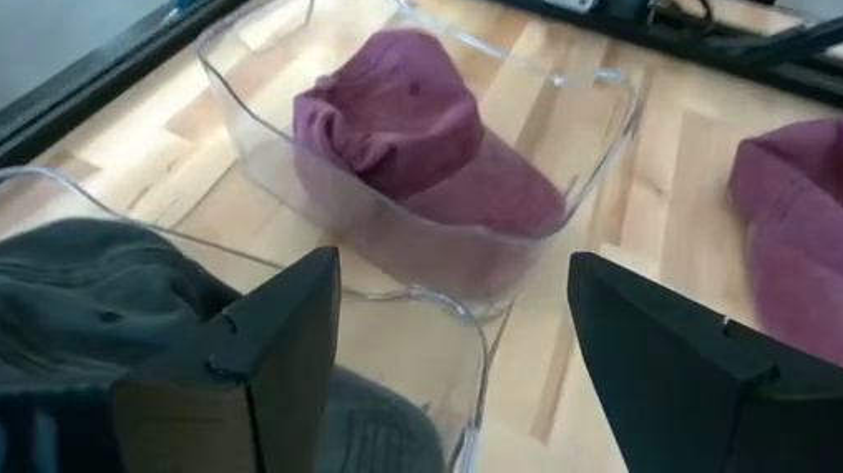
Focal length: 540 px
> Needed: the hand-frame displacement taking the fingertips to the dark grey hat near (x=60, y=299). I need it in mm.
The move is 154 mm to the left, 65 mm down and 91 mm forward.
